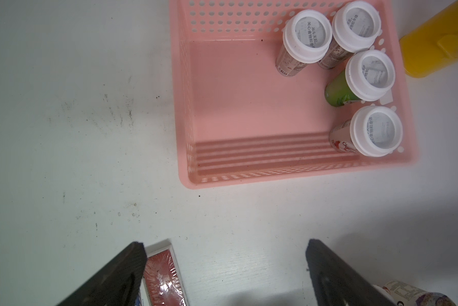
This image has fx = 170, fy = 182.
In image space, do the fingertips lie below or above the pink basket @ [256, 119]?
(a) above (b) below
b
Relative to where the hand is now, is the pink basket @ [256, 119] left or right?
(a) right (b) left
a
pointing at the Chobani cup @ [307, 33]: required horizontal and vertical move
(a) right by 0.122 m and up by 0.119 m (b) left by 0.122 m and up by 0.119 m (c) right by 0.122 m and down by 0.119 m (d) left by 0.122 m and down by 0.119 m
a
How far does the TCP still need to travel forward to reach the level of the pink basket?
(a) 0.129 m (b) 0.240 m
b
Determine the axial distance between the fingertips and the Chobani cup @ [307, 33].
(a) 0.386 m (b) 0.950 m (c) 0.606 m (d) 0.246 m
d
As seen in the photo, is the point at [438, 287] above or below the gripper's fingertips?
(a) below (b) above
a
